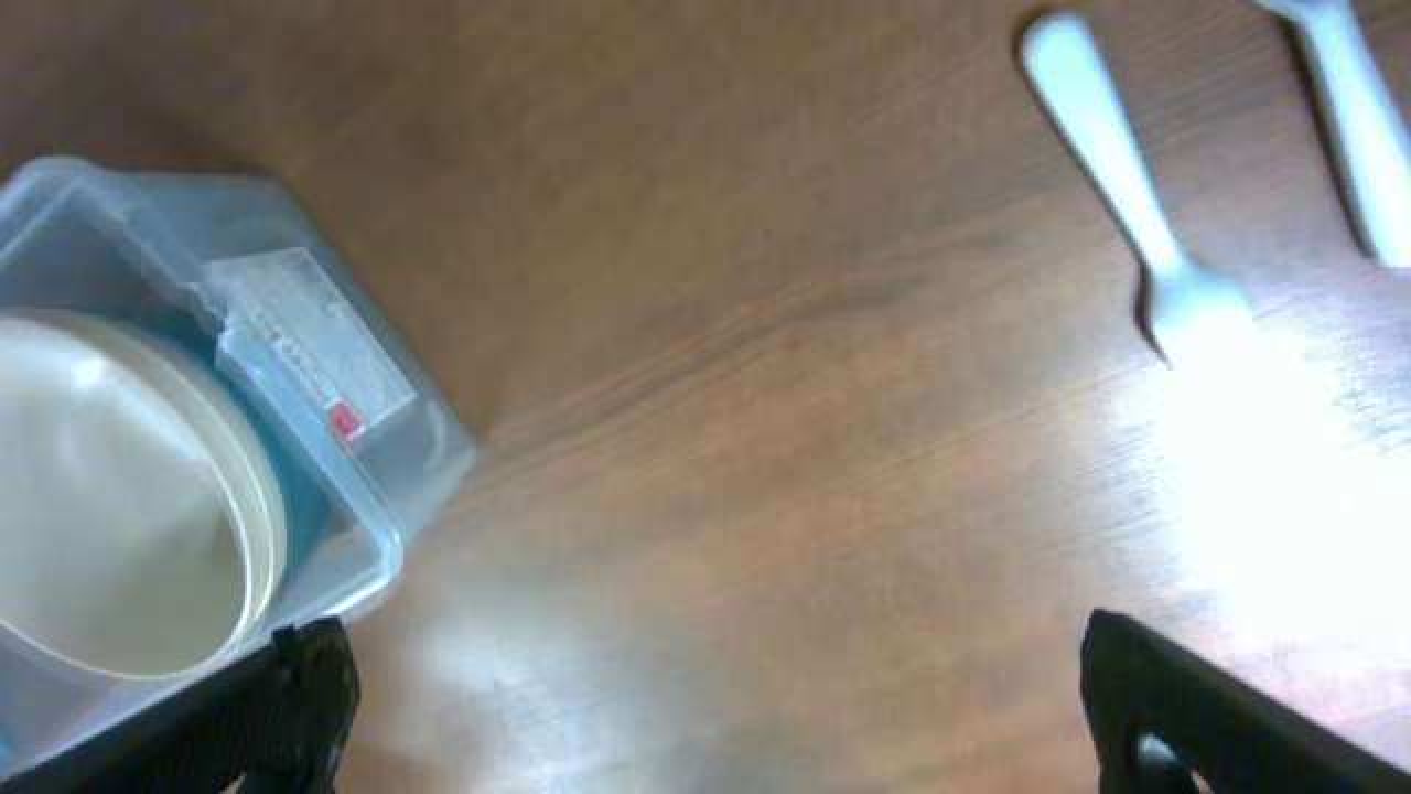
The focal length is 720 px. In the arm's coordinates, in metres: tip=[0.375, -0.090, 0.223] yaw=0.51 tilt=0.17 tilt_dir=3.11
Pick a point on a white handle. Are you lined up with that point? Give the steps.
White handle: pixel (1065, 67)
Where the gripper would land: (780, 299)
Gap right in the picture ≈ 0.101 m
Gap up in the picture ≈ 0.092 m
Picture right, in the arm's axes = (cos(yaw), sin(yaw)) = (cos(0.51), sin(0.51)) = (0.873, 0.488)
Picture up, in the arm's axes = (-sin(yaw), cos(yaw)) = (-0.488, 0.873)
Move = gap right * picture right + gap up * picture up = 0.101 * (0.873, 0.488) + 0.092 * (-0.488, 0.873) = (0.043, 0.130) m
Target = tip + move = (0.375, -0.090) + (0.043, 0.130) = (0.418, 0.040) m
Length of the move = sqrt(0.043^2 + 0.130^2) = 0.137 m
Lined up (within 0.02 m)? 0.137 >= 0.02, so no
